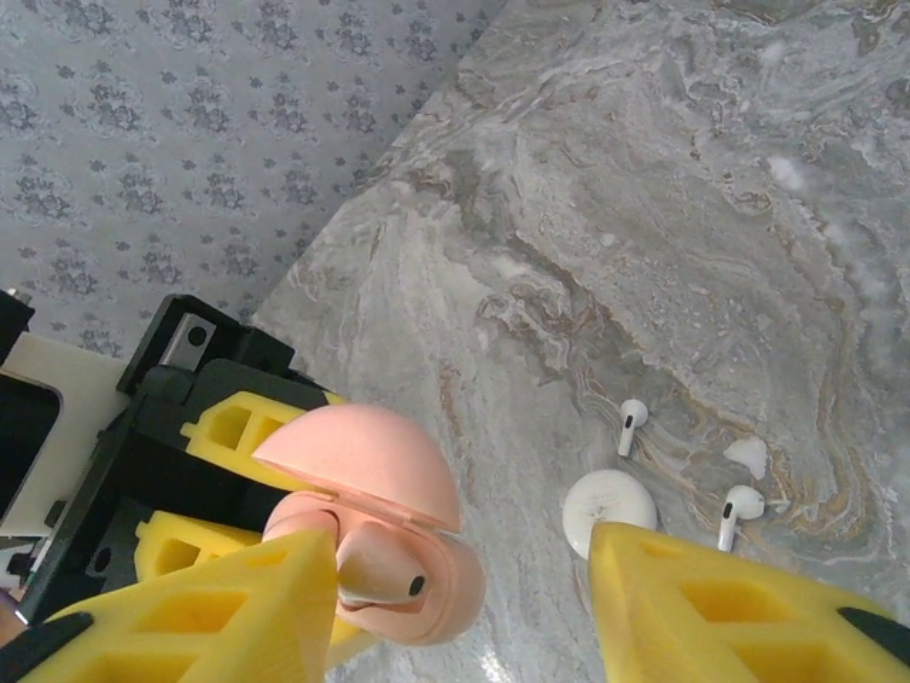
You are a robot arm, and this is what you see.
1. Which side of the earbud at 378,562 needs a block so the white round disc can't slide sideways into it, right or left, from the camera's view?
Right
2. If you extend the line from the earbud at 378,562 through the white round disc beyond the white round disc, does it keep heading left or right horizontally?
Right
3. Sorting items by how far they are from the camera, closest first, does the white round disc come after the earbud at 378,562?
Yes
